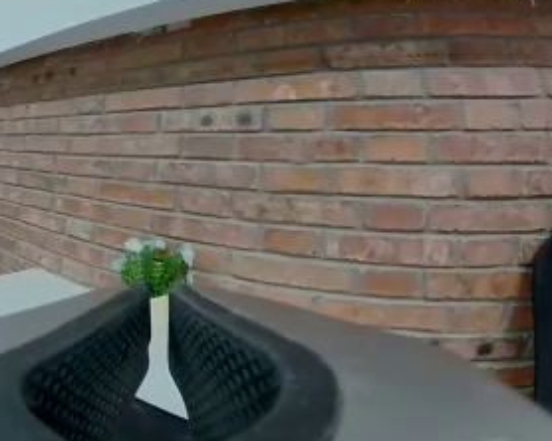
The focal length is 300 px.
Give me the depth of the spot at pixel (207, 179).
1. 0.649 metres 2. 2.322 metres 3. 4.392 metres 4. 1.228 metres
1.

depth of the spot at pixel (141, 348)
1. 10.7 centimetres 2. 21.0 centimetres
1.

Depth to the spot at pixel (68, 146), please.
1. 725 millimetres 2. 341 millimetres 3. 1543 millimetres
1.

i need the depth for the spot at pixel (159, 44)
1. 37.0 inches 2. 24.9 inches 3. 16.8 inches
2.

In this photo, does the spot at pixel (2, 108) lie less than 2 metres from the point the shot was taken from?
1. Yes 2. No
1.

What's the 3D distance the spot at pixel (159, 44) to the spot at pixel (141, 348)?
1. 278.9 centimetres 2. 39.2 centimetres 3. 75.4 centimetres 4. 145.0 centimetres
3.

